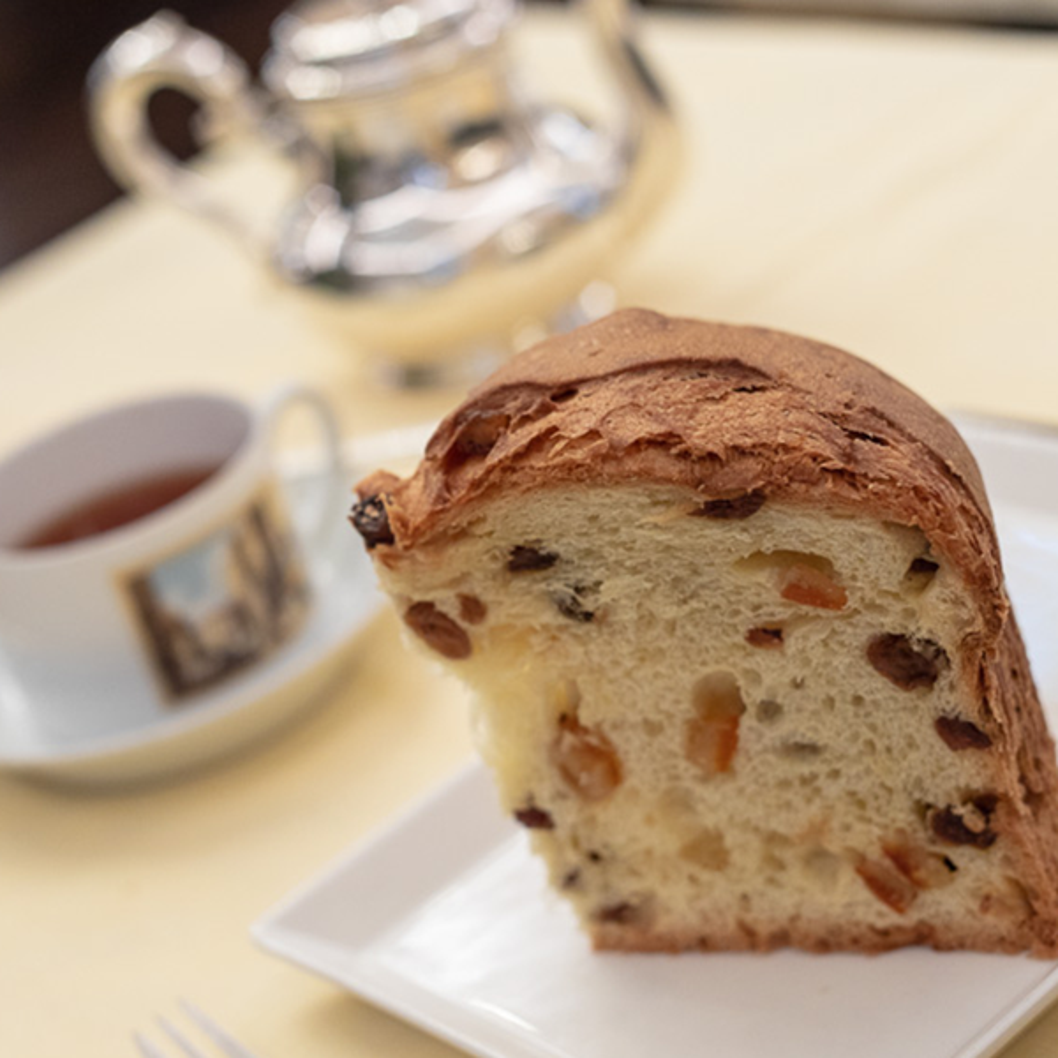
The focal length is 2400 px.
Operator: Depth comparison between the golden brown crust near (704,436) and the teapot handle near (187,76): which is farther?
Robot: The teapot handle.
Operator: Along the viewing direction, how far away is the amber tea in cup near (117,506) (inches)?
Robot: 23.9 in.
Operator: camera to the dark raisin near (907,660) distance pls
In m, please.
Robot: 0.457 m.
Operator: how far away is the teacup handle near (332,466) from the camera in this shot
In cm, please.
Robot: 63.1 cm.
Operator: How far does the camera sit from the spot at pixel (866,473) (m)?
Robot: 0.439 m.
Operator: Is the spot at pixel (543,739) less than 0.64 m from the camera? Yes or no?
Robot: Yes.
